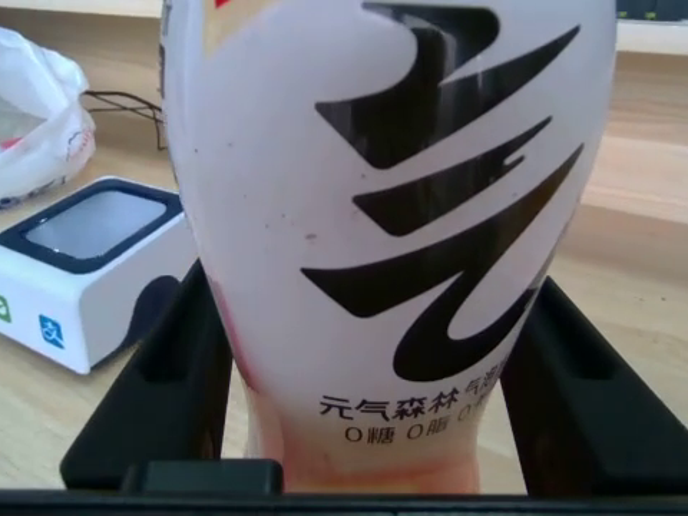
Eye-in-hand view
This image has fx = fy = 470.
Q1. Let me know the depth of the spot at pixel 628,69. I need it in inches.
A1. 16.7 inches

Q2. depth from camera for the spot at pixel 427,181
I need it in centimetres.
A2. 5.8 centimetres

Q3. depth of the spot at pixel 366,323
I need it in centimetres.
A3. 7.0 centimetres

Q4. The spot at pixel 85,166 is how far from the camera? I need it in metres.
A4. 0.550 metres

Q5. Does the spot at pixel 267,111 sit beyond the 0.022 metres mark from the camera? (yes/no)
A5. yes

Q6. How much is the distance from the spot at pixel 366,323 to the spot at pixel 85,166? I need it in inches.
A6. 23.1 inches

